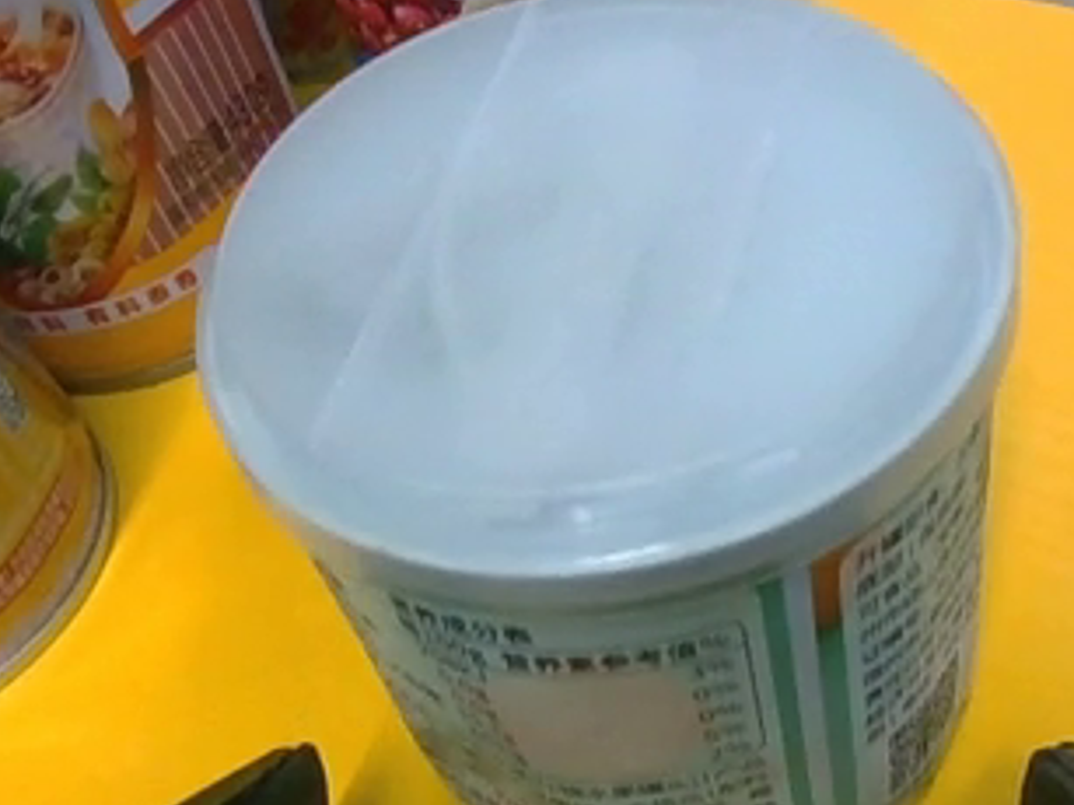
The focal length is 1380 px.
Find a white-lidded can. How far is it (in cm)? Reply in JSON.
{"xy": [606, 341], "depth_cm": 10.4}
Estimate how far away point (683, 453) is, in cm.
9.8
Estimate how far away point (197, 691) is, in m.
0.176
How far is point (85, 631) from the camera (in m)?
0.184
